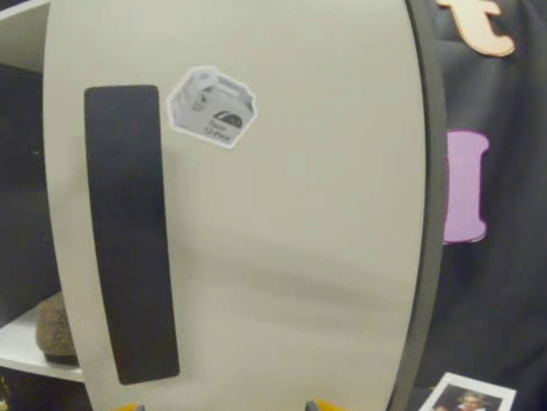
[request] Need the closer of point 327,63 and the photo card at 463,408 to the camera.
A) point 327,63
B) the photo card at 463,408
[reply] A)
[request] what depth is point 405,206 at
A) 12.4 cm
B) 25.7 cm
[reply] B)
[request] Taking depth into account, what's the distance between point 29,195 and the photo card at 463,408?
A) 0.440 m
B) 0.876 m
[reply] B)
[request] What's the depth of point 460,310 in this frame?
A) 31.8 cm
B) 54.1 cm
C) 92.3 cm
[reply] C)
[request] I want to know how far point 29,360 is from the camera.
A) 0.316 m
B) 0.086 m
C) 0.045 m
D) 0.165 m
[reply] A)
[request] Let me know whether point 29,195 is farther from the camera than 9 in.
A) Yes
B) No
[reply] A)
